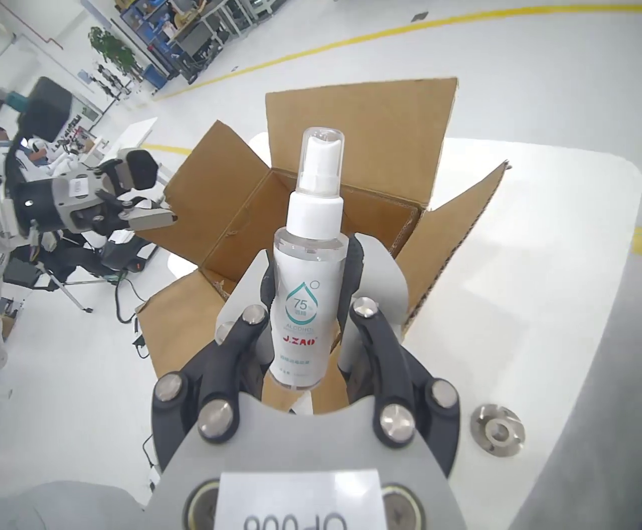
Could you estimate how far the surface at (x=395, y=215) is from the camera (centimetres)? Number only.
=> 32.2
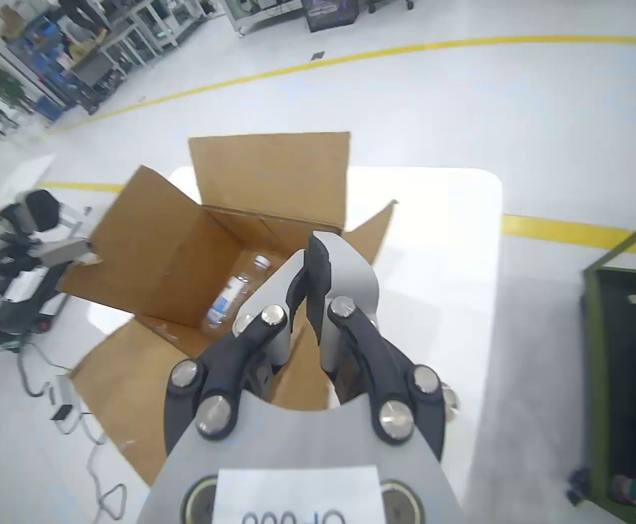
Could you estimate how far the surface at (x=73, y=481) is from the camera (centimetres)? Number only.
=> 107.6
